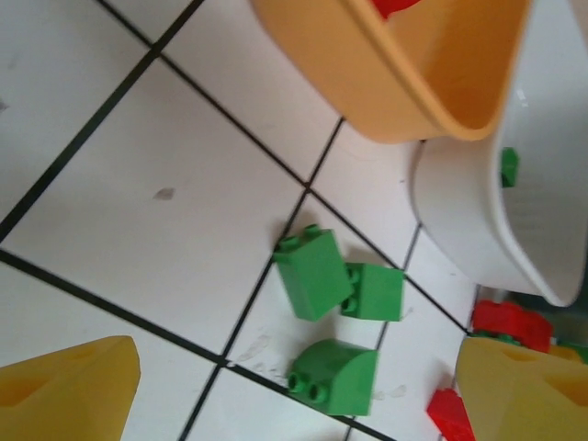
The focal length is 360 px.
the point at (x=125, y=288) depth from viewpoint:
14.3 centimetres
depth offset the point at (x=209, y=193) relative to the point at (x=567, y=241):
-13.1 centimetres
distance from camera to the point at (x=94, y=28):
14.2 centimetres
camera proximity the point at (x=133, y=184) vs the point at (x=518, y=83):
the point at (x=133, y=184)
